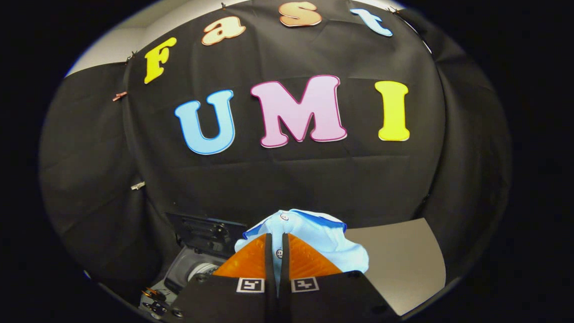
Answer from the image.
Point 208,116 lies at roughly 64.0 centimeters from the camera.
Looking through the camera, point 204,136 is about 67.5 centimeters away.
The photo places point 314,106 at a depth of 57.6 centimeters.
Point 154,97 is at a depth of 61.4 centimeters.
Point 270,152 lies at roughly 67.6 centimeters from the camera.
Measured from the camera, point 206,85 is 58.4 centimeters away.
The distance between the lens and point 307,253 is 10.0 centimeters.
